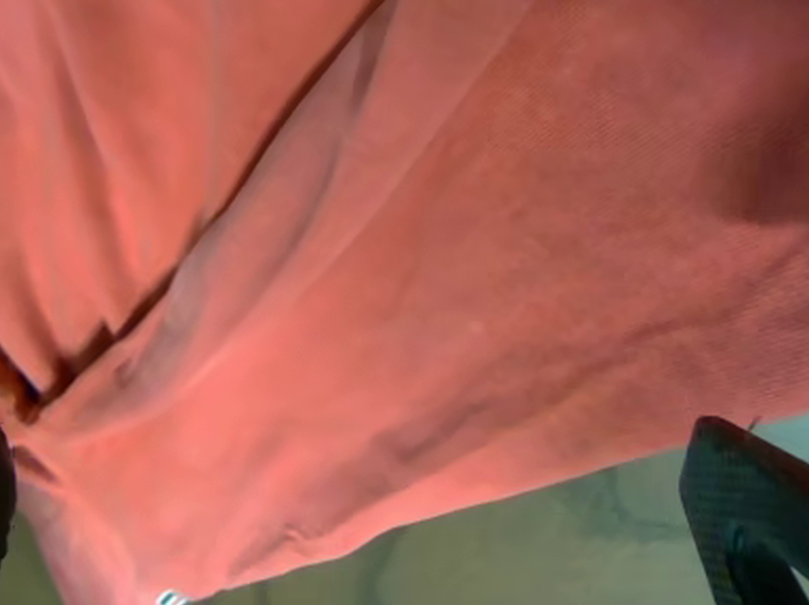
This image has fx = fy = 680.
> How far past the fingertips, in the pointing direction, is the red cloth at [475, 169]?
About 6.3 centimetres
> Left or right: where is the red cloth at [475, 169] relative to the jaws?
Right
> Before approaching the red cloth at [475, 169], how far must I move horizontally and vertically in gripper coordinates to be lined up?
2.7 centimetres right; 2.3 centimetres up
